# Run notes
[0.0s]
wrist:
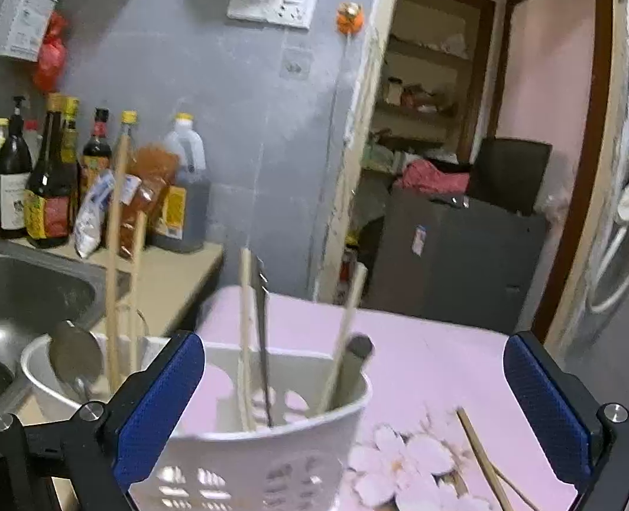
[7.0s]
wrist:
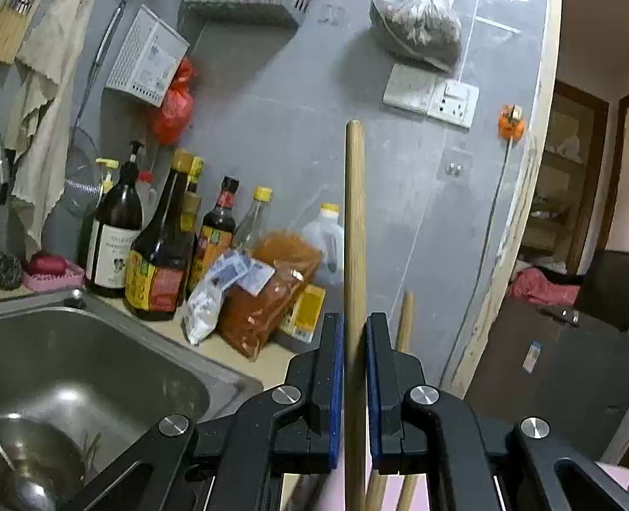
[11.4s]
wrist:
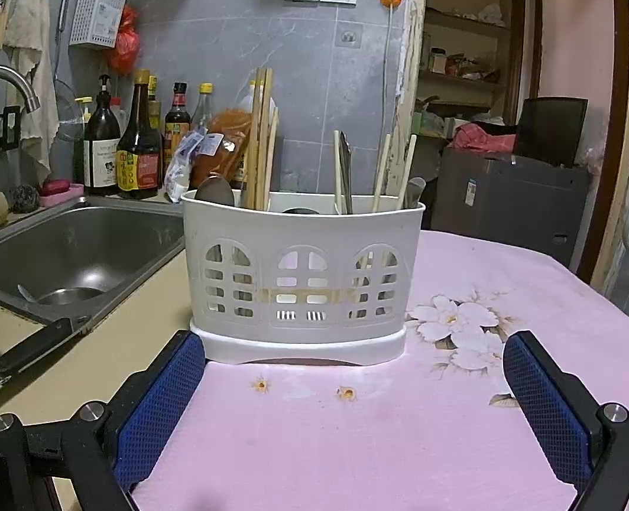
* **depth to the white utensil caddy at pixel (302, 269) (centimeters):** 26
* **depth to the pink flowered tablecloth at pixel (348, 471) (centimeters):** 19
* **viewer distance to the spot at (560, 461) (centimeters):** 6
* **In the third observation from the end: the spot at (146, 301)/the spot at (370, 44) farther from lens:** spot at (370, 44)
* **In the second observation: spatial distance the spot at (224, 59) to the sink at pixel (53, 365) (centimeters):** 68
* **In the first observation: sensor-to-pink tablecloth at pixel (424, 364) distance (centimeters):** 44
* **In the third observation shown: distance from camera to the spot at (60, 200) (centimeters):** 62
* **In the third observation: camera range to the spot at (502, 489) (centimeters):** 17
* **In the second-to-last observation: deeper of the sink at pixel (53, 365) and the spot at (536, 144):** spot at (536, 144)
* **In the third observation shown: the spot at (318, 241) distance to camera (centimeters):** 25
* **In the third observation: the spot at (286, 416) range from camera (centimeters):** 23
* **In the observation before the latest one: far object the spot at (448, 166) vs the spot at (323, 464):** spot at (448, 166)
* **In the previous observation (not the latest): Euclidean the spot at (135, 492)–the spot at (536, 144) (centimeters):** 75
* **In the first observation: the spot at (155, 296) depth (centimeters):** 48
